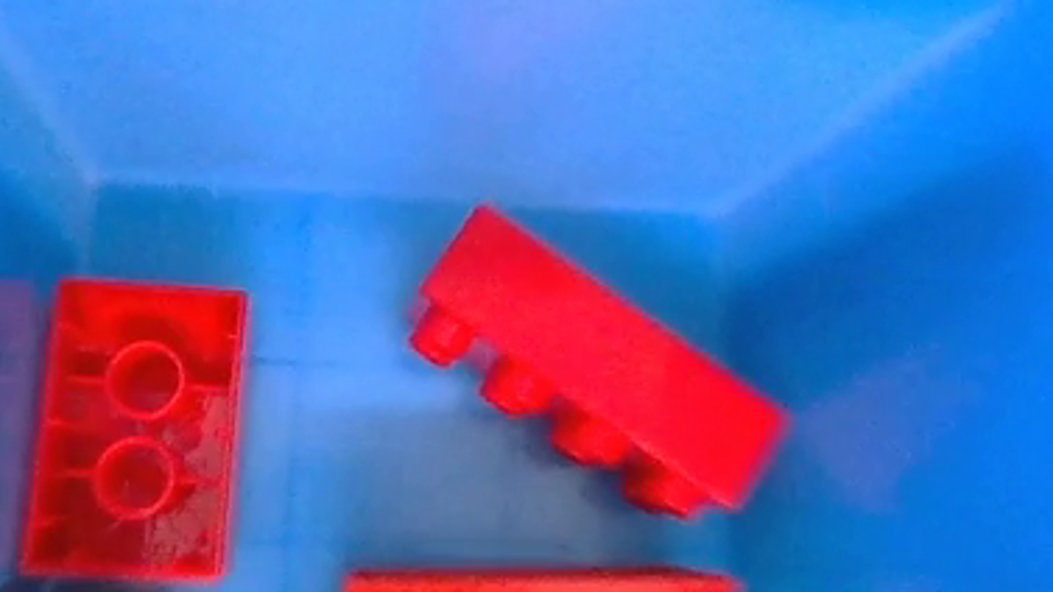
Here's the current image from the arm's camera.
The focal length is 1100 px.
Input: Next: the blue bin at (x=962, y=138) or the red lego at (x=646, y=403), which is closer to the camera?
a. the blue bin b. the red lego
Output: a
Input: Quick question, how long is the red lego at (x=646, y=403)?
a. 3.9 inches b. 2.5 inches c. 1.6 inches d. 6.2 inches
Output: b
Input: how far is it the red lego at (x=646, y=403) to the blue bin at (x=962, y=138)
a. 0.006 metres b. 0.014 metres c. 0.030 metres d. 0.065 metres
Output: d
